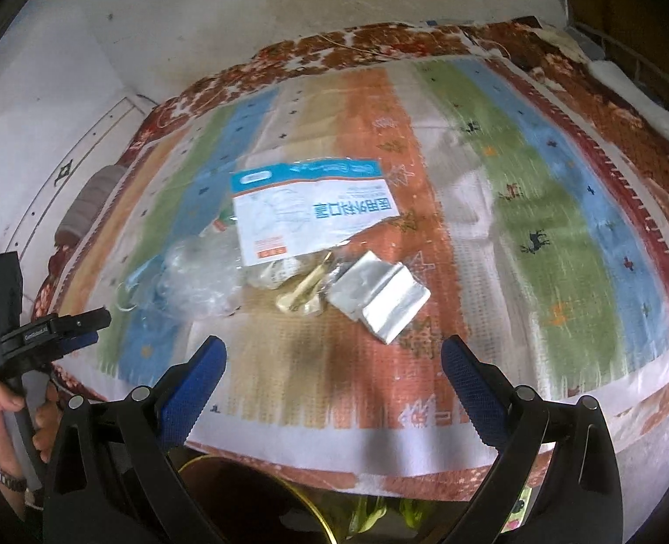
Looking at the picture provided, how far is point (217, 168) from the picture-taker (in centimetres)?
47.1

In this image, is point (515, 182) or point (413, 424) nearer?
point (413, 424)

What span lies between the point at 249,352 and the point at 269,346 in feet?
0.075

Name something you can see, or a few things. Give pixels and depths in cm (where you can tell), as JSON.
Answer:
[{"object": "red floral cover", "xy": [620, 114]}, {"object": "folded silver foil pack", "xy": [379, 298], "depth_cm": 21.9}, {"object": "gold wrapper", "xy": [305, 289], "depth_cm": 23.8}]

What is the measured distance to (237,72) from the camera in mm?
849

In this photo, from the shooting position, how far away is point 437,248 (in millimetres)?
259

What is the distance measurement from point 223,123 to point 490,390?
793 millimetres

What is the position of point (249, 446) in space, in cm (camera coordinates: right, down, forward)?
(-7.8, 16.1, 20.1)

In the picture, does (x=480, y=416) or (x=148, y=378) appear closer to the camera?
(x=480, y=416)

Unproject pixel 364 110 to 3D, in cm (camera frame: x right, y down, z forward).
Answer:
(5.7, -29.8, 43.2)

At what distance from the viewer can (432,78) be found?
48.0 cm

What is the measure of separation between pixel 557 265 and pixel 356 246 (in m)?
0.217

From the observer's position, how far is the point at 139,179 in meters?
0.645

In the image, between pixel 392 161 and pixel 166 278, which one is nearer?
pixel 166 278

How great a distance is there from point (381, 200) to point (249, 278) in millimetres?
168

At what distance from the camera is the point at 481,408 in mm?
71

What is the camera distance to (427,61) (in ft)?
1.806

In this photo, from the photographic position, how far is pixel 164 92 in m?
0.971
